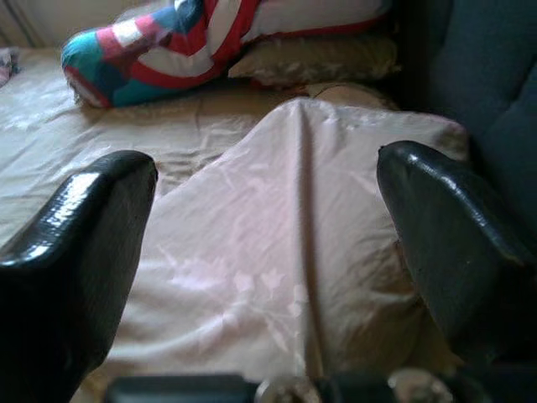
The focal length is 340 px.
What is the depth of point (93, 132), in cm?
83.0
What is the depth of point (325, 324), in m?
0.294
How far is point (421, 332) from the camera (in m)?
0.390
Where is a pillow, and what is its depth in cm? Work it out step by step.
Location: (288, 62)
Endpoints: (234, 65), (396, 56)
Span in the image = sqrt((396 - 234)**2 + (65 - 56)**2) = 162 px
Actual span ~ 39.8 cm
Distance = focal length * actual span / span in the image = 340 * 39.8 / 162 = 83.5 cm
